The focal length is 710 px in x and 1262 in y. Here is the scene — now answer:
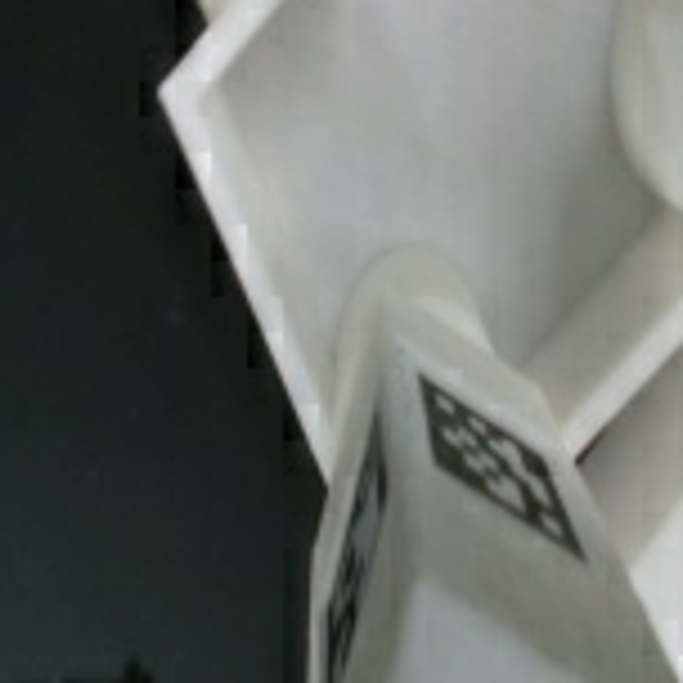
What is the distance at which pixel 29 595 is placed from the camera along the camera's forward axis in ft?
0.54

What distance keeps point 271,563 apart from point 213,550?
0.01 m

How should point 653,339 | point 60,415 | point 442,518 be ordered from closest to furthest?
point 442,518
point 653,339
point 60,415

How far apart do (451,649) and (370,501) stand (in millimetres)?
28

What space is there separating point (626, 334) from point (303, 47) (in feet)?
0.23

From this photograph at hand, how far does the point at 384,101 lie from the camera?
5.75 inches

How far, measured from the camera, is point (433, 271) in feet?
0.49

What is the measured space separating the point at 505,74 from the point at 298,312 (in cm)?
5.1

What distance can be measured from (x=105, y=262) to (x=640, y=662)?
117 mm

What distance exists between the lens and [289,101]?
0.15 meters

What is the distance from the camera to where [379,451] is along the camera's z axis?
9.1 centimetres

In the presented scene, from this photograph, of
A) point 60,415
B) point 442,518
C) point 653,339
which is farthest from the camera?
point 60,415

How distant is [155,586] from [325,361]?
2.04 inches

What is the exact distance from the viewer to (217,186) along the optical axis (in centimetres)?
12.3

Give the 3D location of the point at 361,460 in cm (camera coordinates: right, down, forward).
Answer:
(0.3, 1.0, 10.3)

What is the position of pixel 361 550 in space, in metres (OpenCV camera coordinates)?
(0.003, 0.015, 0.089)

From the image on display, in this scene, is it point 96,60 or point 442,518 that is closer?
point 442,518

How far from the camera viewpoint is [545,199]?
0.15m

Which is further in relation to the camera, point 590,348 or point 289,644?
point 289,644

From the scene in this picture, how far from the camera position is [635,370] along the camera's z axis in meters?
0.13

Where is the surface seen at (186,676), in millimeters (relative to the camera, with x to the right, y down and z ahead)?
(-36, 44, 167)

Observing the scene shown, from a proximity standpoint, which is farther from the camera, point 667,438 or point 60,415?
point 60,415

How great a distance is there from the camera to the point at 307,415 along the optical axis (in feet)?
0.42
